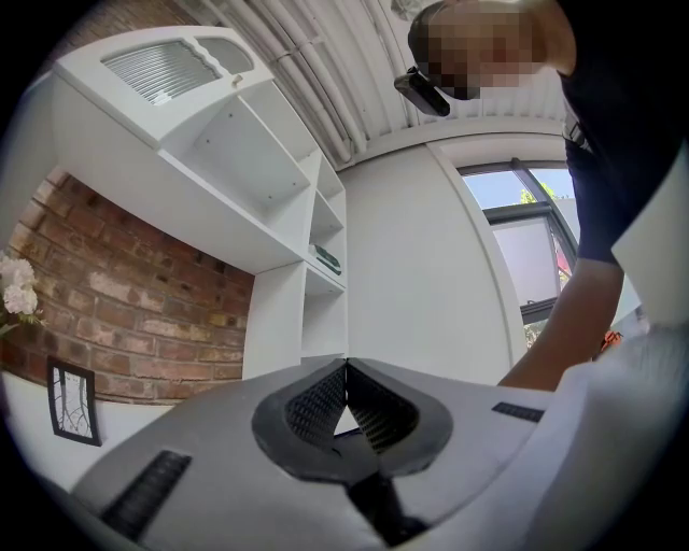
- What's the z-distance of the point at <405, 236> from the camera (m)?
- 1.076 m
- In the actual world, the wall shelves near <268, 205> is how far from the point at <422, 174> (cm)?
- 128.9 cm
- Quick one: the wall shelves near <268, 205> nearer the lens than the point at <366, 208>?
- yes
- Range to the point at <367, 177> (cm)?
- 147.9 cm
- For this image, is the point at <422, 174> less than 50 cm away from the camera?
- no
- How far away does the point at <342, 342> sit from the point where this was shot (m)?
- 0.626 m
